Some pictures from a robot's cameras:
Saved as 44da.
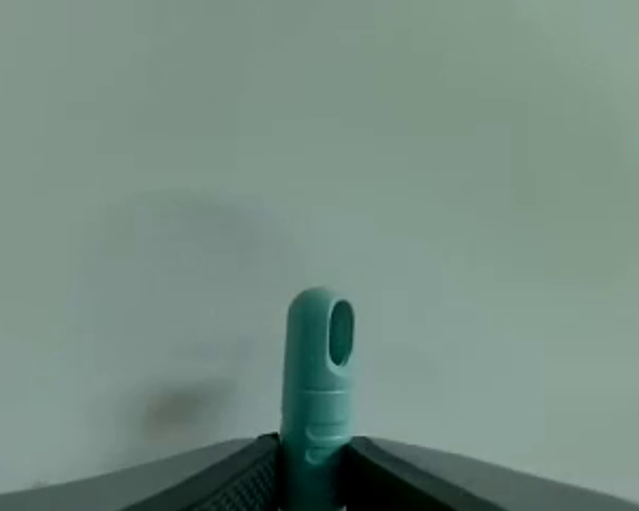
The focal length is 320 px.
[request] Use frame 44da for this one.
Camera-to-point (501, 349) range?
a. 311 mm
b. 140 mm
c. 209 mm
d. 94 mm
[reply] b.
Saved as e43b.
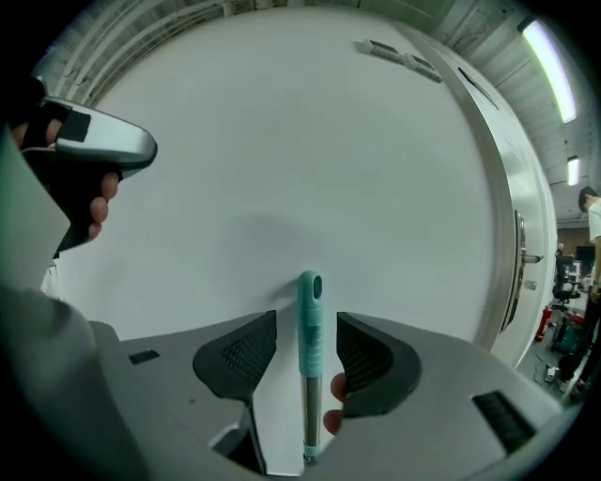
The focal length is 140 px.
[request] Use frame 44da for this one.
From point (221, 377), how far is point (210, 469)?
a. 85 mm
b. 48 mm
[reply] b.
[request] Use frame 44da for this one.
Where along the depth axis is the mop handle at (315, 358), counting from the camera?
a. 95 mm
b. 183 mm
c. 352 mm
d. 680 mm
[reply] a.
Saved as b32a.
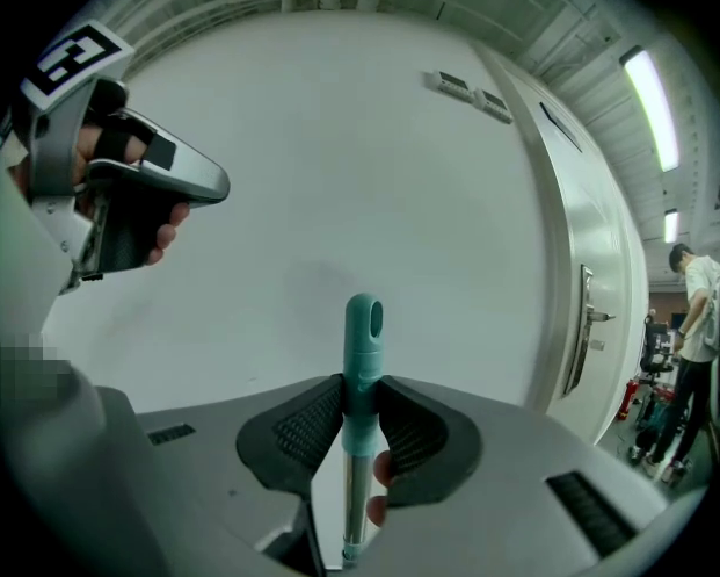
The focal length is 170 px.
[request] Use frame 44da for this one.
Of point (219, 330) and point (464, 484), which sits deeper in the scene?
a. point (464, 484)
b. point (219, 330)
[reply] b.
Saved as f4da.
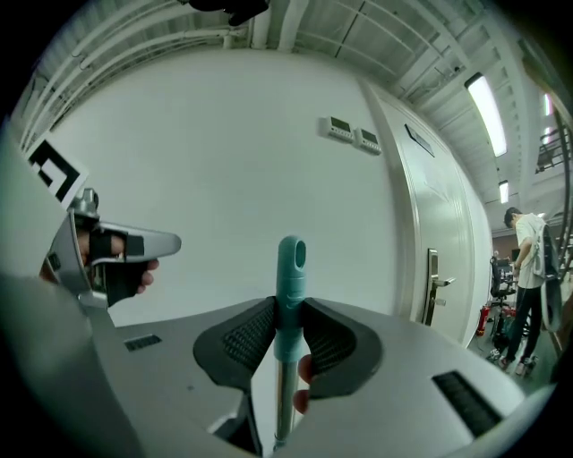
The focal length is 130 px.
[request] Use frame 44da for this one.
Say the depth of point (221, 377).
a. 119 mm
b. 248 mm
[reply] a.
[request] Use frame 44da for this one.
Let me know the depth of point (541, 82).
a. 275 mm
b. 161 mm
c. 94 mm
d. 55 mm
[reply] b.
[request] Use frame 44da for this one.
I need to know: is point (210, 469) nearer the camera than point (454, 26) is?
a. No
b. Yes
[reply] b.
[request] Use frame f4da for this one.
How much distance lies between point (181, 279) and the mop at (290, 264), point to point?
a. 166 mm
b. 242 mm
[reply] b.
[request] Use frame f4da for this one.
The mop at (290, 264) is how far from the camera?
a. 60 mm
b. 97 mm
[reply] b.
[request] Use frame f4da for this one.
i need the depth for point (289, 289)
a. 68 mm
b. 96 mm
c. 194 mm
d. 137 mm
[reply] b.
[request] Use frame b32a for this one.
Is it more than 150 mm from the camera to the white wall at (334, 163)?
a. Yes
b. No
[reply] a.
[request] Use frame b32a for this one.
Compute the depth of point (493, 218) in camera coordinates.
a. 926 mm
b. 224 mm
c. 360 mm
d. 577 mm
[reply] b.
